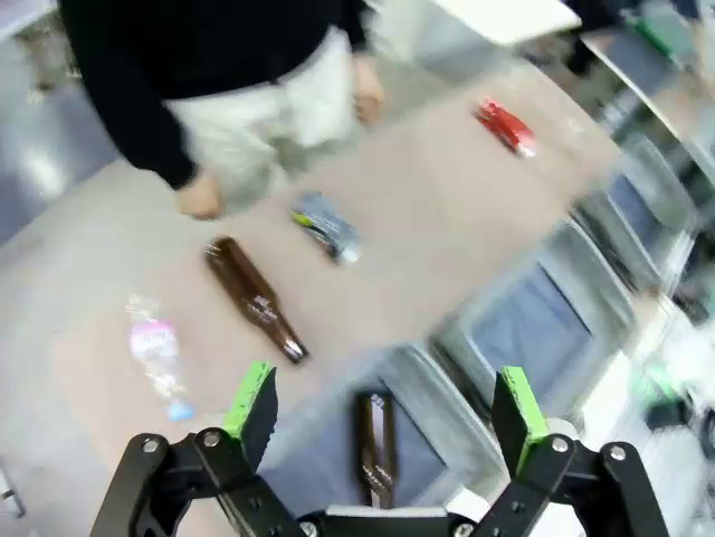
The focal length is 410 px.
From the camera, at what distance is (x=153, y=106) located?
1.624 feet

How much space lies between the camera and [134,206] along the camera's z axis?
1537 millimetres

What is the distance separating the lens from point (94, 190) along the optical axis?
1.53 m

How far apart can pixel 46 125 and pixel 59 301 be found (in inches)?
39.43

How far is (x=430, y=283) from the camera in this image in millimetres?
599

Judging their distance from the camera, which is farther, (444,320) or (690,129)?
(690,129)

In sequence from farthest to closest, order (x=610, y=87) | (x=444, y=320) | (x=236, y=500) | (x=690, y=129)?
(x=610, y=87) > (x=690, y=129) > (x=444, y=320) > (x=236, y=500)

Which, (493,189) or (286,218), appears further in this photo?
(493,189)

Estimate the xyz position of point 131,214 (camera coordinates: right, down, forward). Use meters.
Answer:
(-0.957, -0.255, 1.522)

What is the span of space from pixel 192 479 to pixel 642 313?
80.8 centimetres

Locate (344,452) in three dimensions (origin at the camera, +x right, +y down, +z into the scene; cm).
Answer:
(-1.6, 22.8, 48.6)

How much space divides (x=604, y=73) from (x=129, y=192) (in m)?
3.24

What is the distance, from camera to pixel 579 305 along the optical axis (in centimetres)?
60.4

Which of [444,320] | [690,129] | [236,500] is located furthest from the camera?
[690,129]

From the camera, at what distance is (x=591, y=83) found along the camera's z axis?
234.9 centimetres

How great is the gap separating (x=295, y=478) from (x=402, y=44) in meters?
2.17

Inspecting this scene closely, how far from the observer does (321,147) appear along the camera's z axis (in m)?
0.80

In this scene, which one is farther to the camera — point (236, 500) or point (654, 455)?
point (654, 455)

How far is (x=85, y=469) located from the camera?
3.679 feet

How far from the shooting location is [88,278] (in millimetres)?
1391

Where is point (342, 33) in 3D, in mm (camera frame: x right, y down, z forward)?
(-28, -454, 670)

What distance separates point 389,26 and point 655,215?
5.669 ft

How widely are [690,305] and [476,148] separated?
6.388 feet
